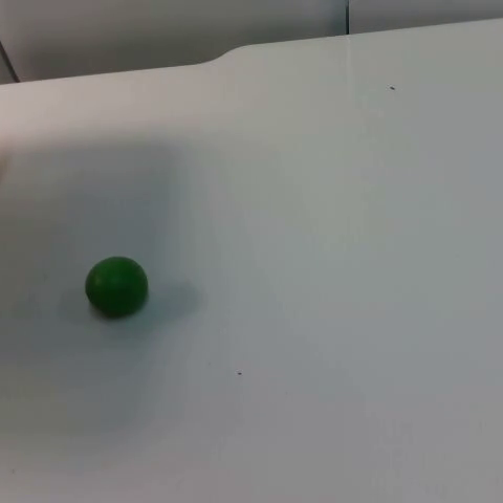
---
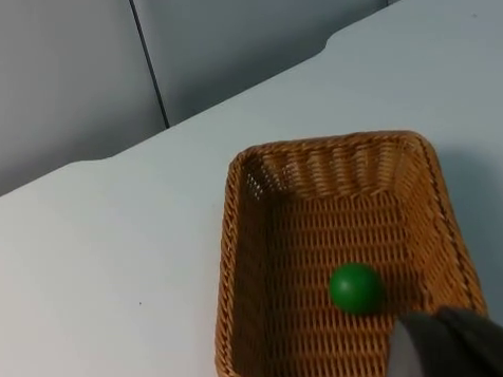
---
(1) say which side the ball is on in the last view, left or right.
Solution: right
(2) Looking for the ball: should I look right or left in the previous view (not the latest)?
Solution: left
